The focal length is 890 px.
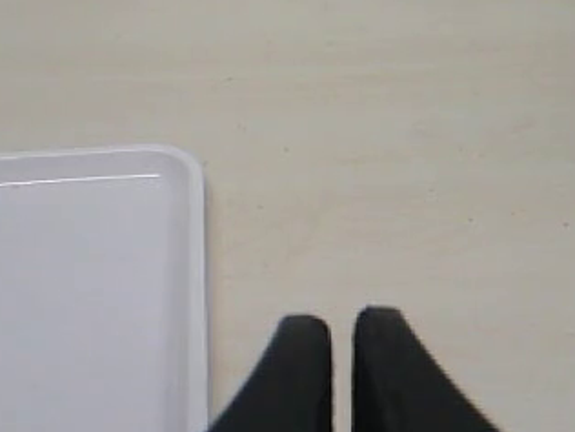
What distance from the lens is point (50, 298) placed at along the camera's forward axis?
1.356 feet

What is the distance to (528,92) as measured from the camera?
551 millimetres

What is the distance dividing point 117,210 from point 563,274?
0.730 ft

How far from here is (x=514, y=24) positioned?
2.055 feet

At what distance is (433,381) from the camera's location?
0.309 feet

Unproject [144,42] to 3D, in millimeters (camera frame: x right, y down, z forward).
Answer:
(-97, -118, 607)

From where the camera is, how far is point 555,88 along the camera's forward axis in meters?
0.555

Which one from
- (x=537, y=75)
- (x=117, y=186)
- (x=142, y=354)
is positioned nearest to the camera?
(x=142, y=354)

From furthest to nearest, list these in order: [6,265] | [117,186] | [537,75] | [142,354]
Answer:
[537,75] > [117,186] > [6,265] > [142,354]

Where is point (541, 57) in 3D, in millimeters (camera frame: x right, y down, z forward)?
(168, -105, 587)

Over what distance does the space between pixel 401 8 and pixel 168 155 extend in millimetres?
253

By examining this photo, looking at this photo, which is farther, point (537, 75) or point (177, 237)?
point (537, 75)

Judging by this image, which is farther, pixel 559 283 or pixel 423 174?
pixel 423 174

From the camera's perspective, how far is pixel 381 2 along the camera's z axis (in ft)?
2.159

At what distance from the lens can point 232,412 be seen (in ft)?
0.291

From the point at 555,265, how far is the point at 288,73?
0.225 meters

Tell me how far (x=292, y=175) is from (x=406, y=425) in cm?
40.1

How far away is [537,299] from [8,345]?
233 mm

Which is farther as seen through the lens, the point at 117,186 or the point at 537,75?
the point at 537,75

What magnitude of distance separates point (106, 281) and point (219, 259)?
2.09 inches

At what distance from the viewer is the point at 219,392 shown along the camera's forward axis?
365mm

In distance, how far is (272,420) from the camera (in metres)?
0.087

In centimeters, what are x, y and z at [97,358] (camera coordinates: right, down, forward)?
(-8.0, 6.0, 38.5)
